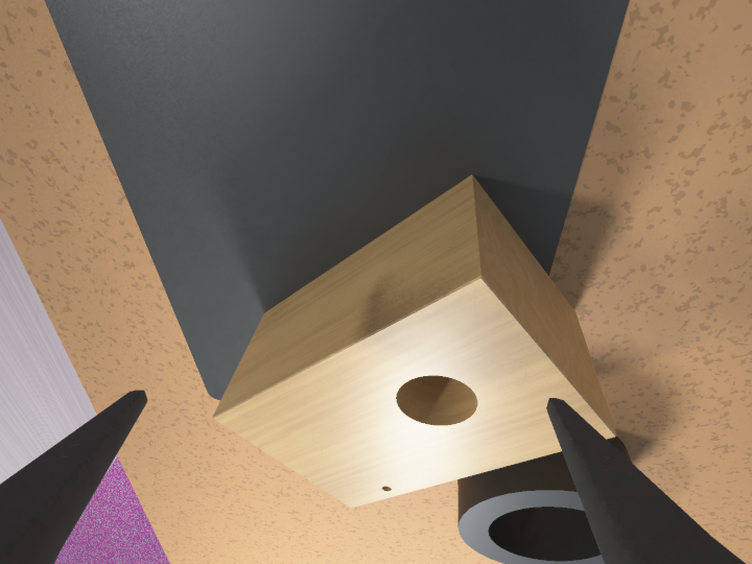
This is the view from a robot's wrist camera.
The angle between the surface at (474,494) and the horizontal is 90°.
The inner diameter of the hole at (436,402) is 31mm.
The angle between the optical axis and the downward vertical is 39°.
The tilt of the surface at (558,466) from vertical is 0°.
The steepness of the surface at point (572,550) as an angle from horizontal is 90°.
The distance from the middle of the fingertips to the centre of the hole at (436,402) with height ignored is 50mm.
